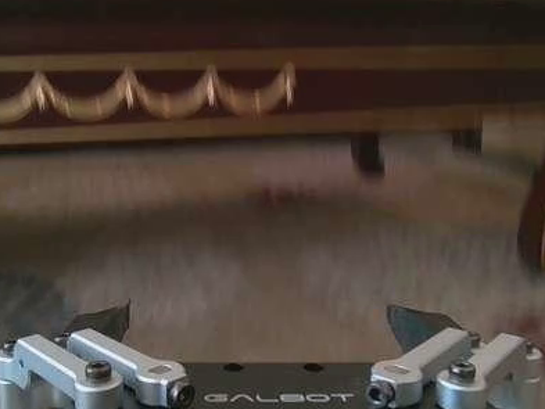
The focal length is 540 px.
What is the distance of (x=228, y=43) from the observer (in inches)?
27.10

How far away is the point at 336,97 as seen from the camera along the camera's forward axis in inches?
30.35

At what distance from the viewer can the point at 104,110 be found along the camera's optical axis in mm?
679

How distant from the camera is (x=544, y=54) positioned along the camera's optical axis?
0.826 m

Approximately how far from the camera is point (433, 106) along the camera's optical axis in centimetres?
82.8

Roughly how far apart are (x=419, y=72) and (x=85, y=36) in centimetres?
46.7

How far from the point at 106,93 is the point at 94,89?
15 mm

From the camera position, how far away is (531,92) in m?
0.851

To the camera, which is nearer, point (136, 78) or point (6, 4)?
point (6, 4)

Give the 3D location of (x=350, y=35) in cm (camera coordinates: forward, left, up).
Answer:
(73.8, -10.5, 23.0)

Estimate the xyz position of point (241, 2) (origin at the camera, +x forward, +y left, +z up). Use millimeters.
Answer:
(665, 38, 252)

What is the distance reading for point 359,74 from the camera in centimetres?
76.6

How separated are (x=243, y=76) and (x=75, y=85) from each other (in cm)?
21.6

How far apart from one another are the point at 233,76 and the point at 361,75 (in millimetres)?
184

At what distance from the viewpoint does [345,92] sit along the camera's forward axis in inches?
30.38

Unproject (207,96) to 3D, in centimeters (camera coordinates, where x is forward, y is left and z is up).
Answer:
(71.1, 8.7, 14.4)

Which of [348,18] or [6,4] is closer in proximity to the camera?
[6,4]

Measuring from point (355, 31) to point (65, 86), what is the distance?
0.389 metres

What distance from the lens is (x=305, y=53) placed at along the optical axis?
72.3 centimetres

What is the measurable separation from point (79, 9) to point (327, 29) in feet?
1.046
